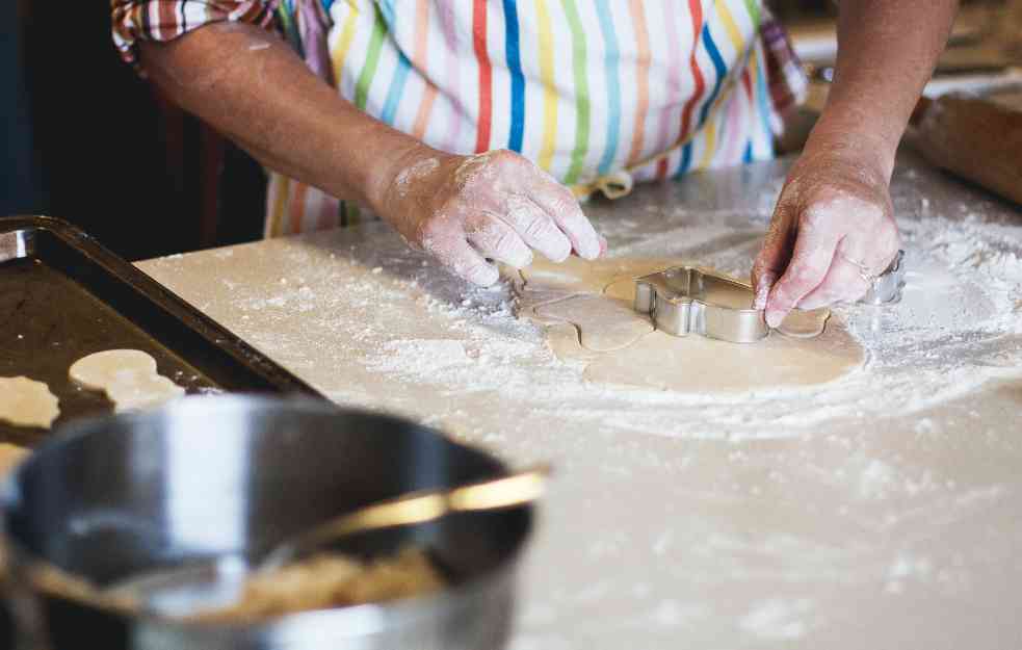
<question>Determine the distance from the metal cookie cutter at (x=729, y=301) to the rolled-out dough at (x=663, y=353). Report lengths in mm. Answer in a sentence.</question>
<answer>distance from the metal cookie cutter at (x=729, y=301) to the rolled-out dough at (x=663, y=353) is roughly 74 millimeters</answer>
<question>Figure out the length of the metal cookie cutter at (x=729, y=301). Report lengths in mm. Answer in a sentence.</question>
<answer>End to end, the metal cookie cutter at (x=729, y=301) spans about 171 millimeters.</answer>
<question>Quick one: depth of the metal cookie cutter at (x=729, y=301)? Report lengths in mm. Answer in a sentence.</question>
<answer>Judging by eye, the metal cookie cutter at (x=729, y=301) is 1112 millimeters from the camera.</answer>
